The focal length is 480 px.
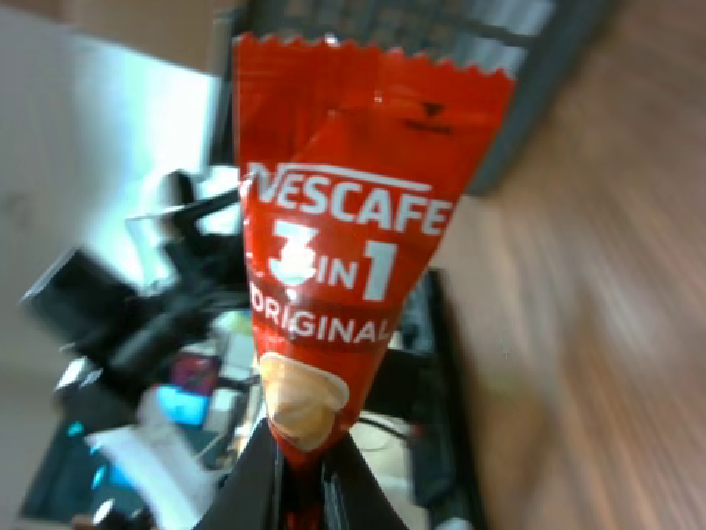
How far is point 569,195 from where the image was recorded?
372 mm

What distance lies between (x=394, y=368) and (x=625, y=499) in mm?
206

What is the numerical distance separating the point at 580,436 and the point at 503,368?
9.3cm

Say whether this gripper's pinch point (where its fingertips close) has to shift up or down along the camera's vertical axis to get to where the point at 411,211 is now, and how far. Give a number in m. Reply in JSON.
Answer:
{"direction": "up", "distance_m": 0.042}

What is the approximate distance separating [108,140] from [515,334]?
266.9cm

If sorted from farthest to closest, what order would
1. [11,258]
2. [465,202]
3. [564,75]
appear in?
[11,258] > [465,202] > [564,75]

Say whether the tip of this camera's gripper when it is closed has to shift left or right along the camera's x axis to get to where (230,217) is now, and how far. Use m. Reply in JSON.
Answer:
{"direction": "left", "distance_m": 0.081}

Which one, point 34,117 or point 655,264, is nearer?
point 655,264

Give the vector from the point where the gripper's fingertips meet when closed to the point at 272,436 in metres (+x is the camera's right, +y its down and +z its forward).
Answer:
(-0.003, -0.006, -0.015)

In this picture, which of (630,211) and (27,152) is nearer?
(630,211)

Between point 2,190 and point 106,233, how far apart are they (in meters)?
0.631

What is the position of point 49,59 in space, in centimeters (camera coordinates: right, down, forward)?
(-149.5, -101.4, 218.7)

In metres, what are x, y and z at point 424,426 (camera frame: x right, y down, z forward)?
(0.061, 0.141, 0.427)

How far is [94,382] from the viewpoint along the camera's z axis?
1.257 ft

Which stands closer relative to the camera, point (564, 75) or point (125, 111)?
point (564, 75)

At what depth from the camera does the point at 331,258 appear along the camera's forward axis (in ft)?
0.217

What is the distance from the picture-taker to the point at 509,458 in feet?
1.178

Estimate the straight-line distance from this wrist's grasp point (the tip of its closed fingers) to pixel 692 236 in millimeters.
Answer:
261

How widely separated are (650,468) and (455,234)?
12.41 inches

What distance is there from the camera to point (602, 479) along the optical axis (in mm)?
281

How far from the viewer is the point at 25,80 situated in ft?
7.336

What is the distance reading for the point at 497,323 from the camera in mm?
418

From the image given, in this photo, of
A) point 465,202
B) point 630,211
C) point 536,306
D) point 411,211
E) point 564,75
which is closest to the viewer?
point 411,211

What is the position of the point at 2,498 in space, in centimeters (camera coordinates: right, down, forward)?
(-246.9, 164.7, 309.5)

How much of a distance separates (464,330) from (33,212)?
3104 mm

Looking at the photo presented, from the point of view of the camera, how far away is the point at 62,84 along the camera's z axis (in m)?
2.272

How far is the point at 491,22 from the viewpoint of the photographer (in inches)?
15.37
